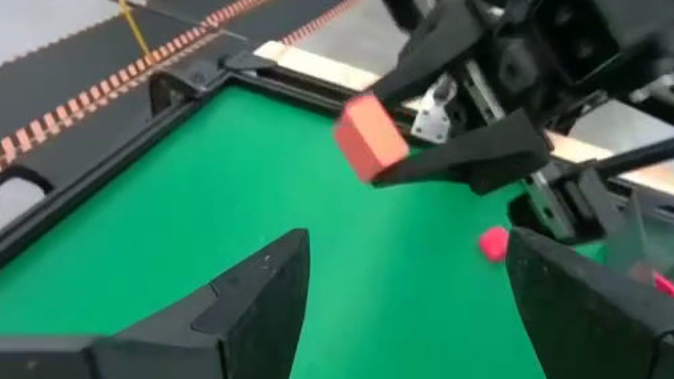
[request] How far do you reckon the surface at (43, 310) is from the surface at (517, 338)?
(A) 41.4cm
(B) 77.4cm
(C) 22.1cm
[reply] (A) 41.4cm
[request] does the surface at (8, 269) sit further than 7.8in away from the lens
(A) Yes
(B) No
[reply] (A) Yes
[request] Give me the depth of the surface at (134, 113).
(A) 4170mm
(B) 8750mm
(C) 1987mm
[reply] (C) 1987mm
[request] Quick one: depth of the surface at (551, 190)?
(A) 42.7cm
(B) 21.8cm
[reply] (B) 21.8cm
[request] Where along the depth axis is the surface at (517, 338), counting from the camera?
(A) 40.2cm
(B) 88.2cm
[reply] (A) 40.2cm
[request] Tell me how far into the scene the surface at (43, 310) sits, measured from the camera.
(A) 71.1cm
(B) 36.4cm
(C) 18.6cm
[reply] (B) 36.4cm
